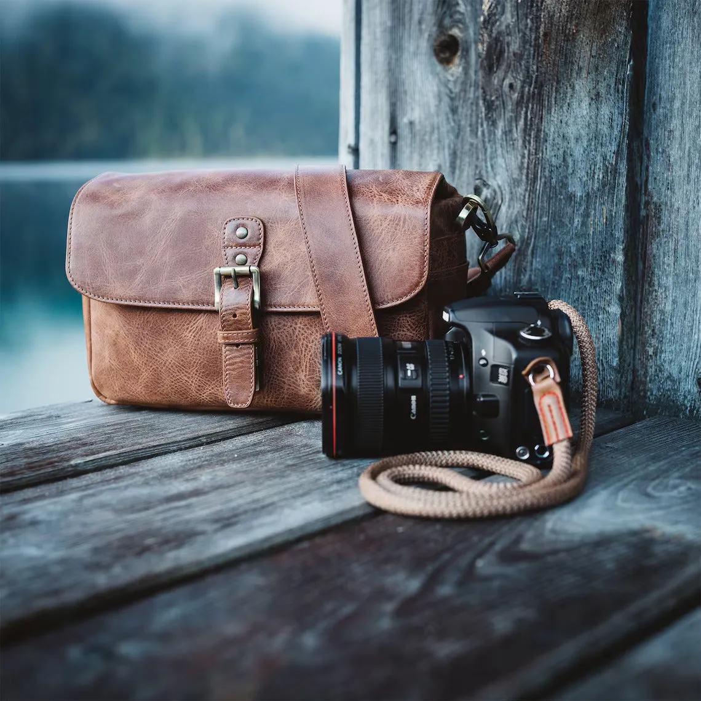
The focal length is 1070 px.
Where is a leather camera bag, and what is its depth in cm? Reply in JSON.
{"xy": [255, 278], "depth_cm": 79.3}
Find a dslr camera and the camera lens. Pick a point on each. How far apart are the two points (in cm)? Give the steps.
Dslr camera: pixel (445, 383), depth ≈ 69.8 cm
Camera lens: pixel (392, 395), depth ≈ 69.8 cm
Gap across the image ≈ 3.5 cm
Depth gap = 69.8 - 69.8 = 0.0 cm
Straight-line distance = √(gap across the image² + depth gap²) = √(3.5² + 0.0²) = 3.5 cm
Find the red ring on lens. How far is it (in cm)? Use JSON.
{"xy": [334, 387], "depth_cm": 68.9}
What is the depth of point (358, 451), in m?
0.709
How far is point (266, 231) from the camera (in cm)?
80.6
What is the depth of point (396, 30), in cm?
98.4
